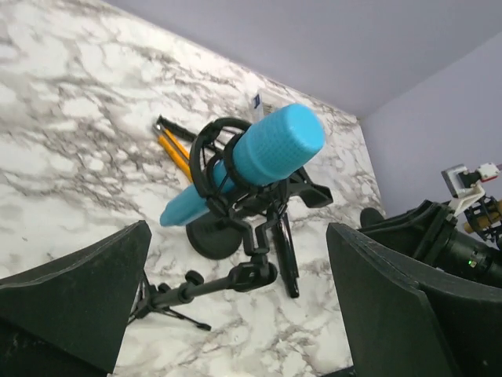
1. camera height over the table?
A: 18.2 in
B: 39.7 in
A
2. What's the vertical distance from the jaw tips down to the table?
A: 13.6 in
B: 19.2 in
A
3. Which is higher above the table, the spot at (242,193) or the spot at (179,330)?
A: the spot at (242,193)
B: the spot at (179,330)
A
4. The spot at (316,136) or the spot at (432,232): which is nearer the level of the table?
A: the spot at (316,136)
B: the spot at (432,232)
B
